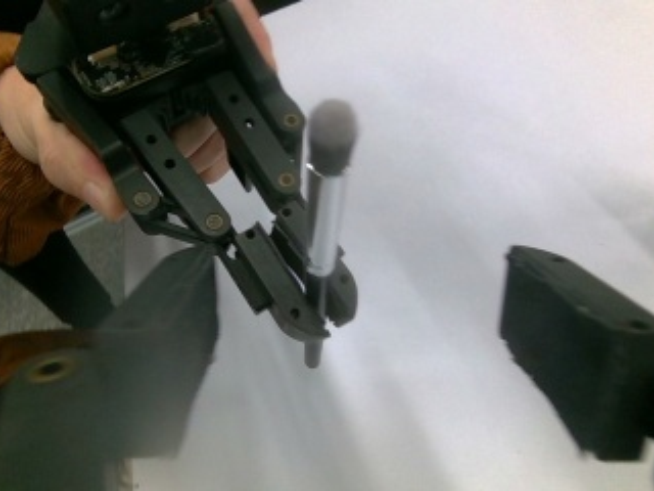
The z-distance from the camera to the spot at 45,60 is 13.6cm.
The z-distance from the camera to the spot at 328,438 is 21.3cm.
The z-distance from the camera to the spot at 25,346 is 39.6cm.
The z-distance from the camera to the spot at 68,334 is 44.9cm.
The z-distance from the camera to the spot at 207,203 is 13.7cm.
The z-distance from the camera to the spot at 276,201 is 14.8cm.
